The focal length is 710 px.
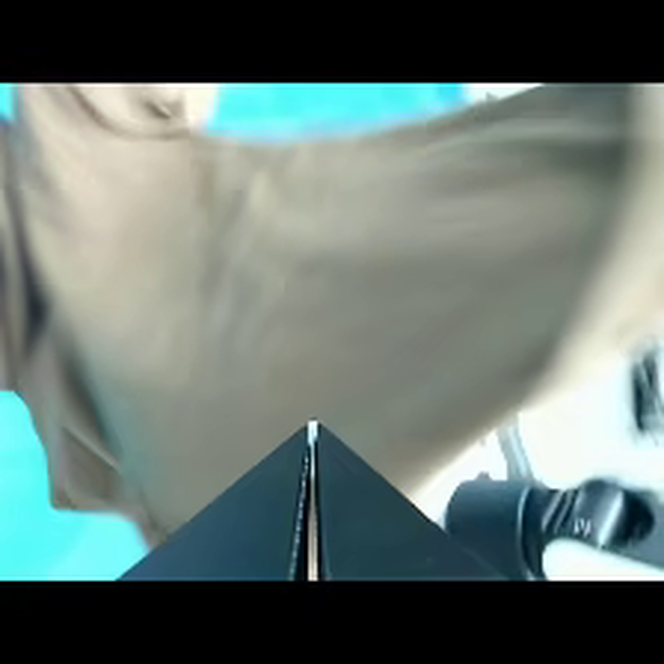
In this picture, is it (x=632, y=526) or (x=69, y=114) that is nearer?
(x=69, y=114)

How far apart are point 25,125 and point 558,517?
0.491m

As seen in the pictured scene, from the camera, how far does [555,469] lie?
85.9 centimetres

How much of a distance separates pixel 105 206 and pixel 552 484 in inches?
17.23

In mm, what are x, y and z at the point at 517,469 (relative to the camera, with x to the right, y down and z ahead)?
(228, 139, 780)

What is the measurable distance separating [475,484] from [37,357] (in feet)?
1.374

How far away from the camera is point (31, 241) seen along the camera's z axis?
1.286 ft

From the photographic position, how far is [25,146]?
38.8 centimetres

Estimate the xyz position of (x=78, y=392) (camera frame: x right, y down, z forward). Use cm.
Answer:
(-13.1, 2.8, 40.5)

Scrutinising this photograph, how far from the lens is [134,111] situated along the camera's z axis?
0.444 meters

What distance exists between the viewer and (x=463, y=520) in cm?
62.9

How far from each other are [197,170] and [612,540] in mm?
434

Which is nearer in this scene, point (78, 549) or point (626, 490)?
point (78, 549)

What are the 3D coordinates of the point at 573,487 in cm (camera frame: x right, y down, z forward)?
(22.9, 12.5, 61.7)

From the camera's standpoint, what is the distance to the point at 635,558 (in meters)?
0.556

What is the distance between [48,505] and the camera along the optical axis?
0.383 meters

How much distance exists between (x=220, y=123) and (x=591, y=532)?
1.414 ft

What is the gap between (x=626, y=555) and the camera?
562 millimetres

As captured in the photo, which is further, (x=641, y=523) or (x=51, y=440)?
(x=641, y=523)

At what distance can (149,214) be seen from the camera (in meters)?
0.454

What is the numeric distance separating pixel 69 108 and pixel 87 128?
0.050 ft
